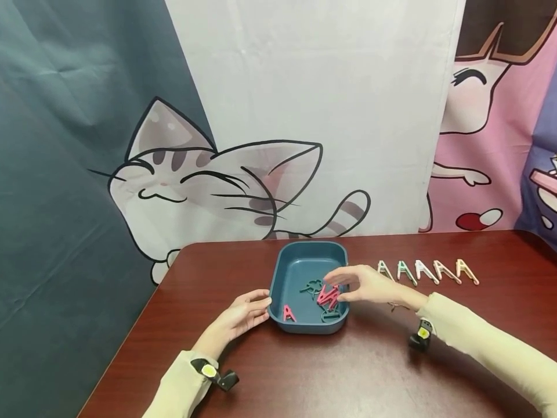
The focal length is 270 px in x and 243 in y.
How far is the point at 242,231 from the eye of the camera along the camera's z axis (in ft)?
2.642

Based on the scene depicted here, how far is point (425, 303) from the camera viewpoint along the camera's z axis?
417 millimetres

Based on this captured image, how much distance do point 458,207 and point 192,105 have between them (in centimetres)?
70.0

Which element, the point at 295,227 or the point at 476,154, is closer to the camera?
the point at 476,154

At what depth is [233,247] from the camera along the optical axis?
2.730ft

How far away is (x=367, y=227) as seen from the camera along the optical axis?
2.459ft

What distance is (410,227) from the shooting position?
72.9cm

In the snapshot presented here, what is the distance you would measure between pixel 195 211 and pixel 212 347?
41.0cm

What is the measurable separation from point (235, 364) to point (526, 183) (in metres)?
0.795

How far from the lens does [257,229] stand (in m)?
0.794

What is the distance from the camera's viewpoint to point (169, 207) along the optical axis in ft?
2.522

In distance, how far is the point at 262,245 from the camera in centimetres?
81.7

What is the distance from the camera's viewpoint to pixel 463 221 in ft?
2.279

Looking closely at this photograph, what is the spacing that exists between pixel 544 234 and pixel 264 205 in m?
0.726

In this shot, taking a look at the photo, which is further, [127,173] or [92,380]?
[127,173]

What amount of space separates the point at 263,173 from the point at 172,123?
0.756 ft

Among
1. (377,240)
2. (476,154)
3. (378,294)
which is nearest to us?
(378,294)

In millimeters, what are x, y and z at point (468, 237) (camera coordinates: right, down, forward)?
(526, 87, 708)

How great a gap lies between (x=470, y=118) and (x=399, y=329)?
0.507 meters

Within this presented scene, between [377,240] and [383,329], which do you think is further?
[377,240]

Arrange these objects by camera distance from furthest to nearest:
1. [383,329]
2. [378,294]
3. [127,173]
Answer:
[127,173], [383,329], [378,294]

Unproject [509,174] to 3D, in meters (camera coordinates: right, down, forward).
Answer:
(0.551, -0.091, 0.599)

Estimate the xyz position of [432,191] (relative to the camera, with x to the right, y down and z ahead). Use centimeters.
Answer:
(39.2, -4.9, 65.6)
